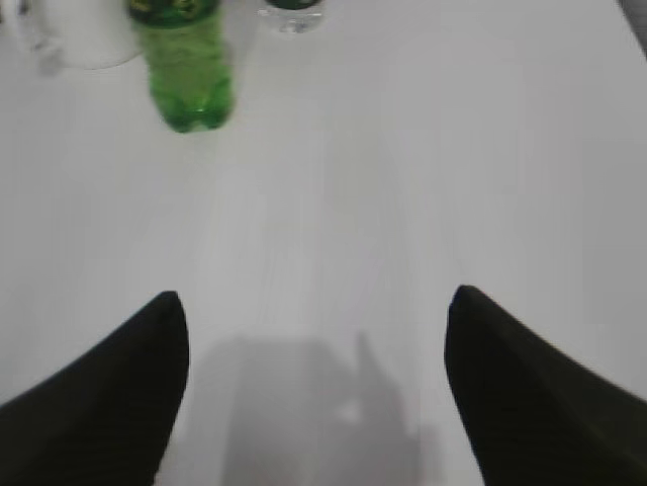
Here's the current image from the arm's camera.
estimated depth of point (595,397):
74 millimeters
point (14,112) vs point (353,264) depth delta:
73 millimeters
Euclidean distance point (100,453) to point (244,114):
337 millimeters
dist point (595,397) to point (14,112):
437 millimeters
